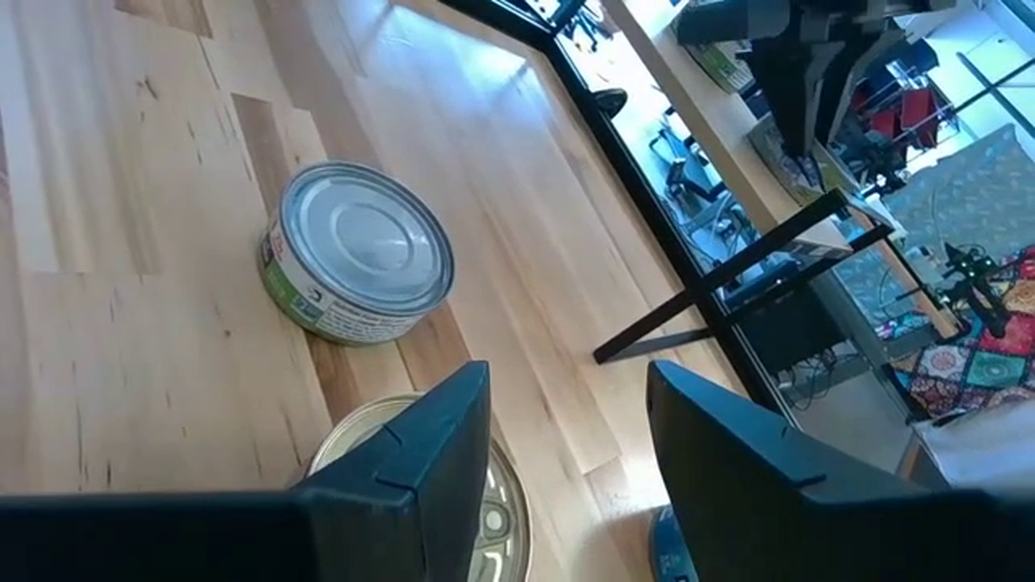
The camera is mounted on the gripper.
> Measured side to side, is the silver-topped can seen at (359, 251) larger than 18 cm?
No.
> Depth of the gold-topped can seen at (505, 544) from the viewer (centimetres)?
18.7
